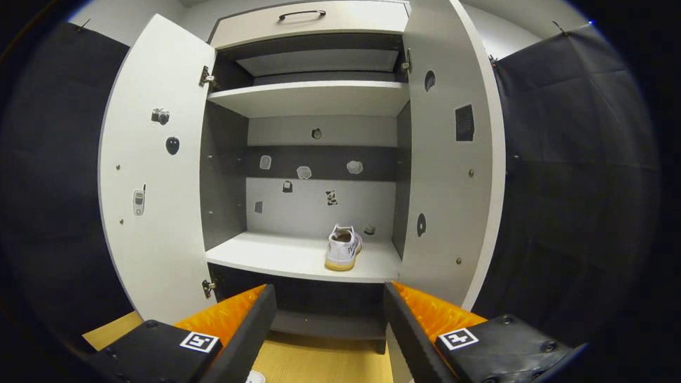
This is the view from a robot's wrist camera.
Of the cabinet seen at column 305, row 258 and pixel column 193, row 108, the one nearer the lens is pixel column 193, row 108.
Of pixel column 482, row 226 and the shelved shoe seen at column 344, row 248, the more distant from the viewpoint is the shelved shoe seen at column 344, row 248.
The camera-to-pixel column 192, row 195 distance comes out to 421 millimetres.
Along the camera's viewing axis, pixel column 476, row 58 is 147 millimetres out.
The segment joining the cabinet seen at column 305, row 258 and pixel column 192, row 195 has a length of 323 millimetres.
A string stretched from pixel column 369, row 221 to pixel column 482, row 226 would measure 554 millimetres.
